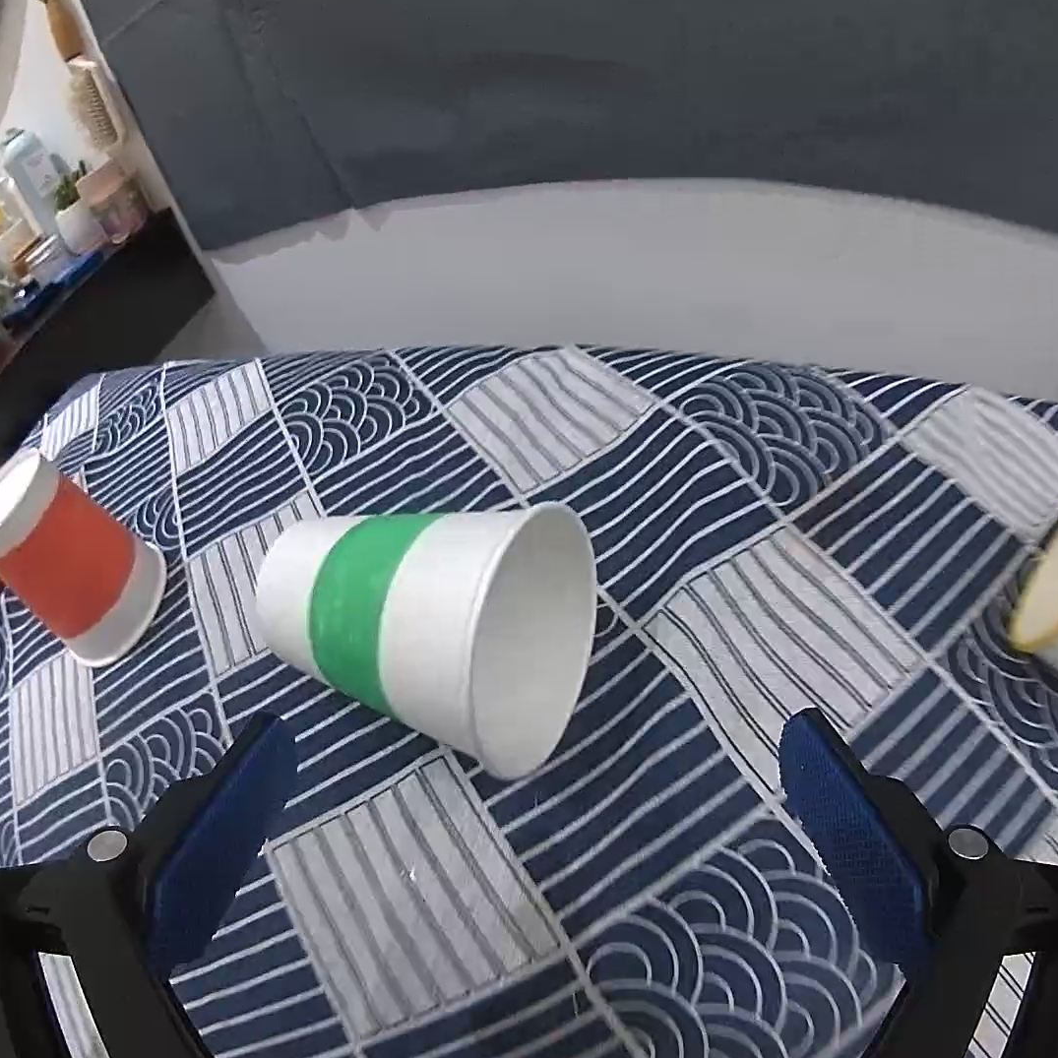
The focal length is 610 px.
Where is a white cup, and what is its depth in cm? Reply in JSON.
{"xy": [460, 624], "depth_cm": 13.5}
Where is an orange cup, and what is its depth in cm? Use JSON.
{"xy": [82, 571], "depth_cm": 21.1}
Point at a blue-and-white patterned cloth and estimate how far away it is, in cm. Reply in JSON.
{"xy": [612, 953], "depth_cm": 13.9}
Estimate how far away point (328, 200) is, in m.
0.490
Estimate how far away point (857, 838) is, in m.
0.077
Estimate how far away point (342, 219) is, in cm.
51.0
